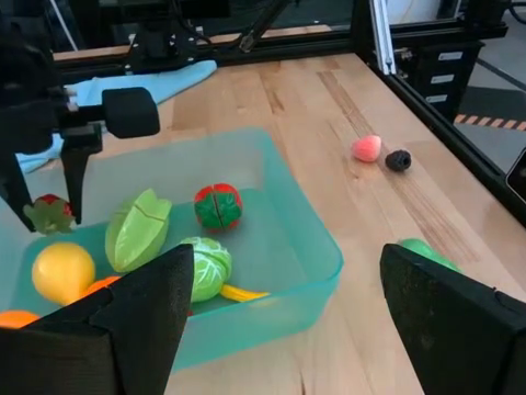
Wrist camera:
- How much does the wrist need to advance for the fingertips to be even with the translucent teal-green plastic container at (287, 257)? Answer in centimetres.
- 17.4 cm
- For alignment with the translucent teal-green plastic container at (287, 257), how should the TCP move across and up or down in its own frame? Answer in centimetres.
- right: 1.5 cm, then down: 9.4 cm
